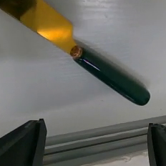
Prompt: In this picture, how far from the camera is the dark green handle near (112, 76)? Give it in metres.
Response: 0.192m

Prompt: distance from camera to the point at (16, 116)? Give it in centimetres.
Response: 19.9cm

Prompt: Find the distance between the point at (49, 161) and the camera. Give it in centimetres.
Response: 25.1cm

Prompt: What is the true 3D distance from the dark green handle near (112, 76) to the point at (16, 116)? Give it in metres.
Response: 0.072m

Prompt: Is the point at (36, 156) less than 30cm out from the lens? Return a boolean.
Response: true

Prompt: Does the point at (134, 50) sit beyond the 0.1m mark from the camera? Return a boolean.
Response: true

